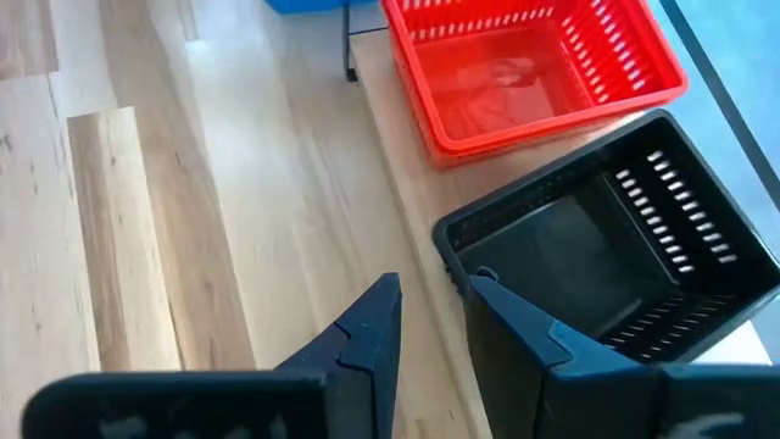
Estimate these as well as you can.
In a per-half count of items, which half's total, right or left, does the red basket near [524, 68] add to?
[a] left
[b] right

b

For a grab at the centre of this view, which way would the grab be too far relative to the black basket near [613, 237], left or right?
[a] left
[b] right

a

